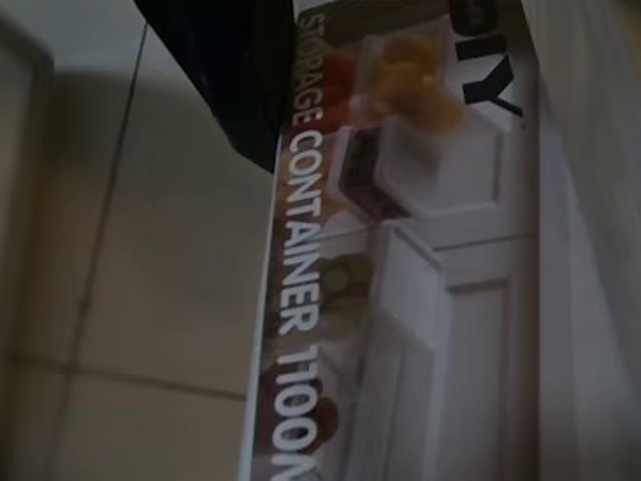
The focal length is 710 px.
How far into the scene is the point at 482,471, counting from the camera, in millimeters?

76

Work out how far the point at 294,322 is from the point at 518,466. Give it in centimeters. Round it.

3

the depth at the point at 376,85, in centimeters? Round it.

10

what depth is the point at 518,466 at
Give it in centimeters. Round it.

8

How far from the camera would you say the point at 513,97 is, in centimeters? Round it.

10

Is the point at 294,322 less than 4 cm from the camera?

No

